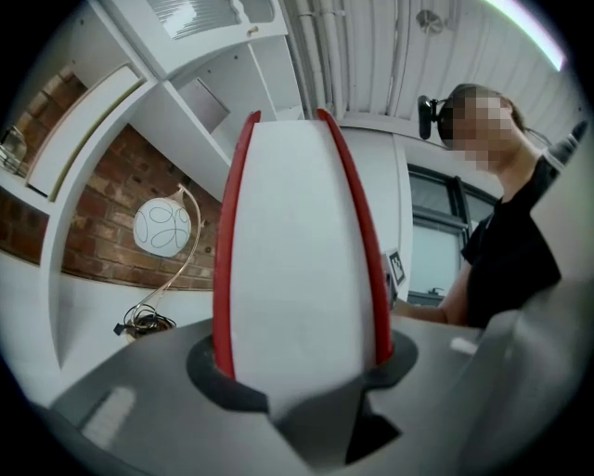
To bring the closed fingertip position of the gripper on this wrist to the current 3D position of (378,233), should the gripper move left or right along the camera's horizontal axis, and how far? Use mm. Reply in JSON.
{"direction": "right", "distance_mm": 558}

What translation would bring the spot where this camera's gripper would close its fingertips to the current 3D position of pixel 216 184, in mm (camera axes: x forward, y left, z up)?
(322, 304, 238)

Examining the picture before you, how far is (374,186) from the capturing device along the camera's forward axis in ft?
3.529

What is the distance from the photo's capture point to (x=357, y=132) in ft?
4.368

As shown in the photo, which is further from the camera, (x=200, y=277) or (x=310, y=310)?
(x=200, y=277)

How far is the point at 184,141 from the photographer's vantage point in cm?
24.4

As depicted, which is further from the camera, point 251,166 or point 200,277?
point 200,277

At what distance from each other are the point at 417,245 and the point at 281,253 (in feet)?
5.243

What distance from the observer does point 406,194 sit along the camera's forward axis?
982 millimetres

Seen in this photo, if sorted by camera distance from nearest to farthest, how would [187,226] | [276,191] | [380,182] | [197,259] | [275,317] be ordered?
[275,317], [276,191], [187,226], [197,259], [380,182]

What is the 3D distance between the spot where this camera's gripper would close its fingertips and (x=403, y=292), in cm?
97.8

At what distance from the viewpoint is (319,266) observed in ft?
0.226

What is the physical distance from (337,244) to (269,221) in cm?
3.9

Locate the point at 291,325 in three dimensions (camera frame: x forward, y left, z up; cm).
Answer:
(6.0, 0.4, -4.2)

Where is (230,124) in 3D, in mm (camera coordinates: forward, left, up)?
(490, 316, 509)

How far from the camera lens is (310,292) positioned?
0.214ft

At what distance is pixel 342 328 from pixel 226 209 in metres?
0.086

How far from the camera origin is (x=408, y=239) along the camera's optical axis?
876 millimetres

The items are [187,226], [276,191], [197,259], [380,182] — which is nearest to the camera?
[276,191]

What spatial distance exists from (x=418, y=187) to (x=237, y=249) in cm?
214.6

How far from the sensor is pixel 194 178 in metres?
0.420

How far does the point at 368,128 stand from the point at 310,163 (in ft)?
6.232

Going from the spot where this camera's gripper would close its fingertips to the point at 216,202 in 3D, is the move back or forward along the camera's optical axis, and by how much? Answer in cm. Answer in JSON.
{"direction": "forward", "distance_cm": 51.8}

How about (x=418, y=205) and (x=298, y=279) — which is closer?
(x=298, y=279)

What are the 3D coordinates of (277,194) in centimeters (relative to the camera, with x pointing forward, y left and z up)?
(8.1, 1.4, 2.5)

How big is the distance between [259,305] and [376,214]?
1.132 m

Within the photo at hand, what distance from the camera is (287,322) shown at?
0.061 metres
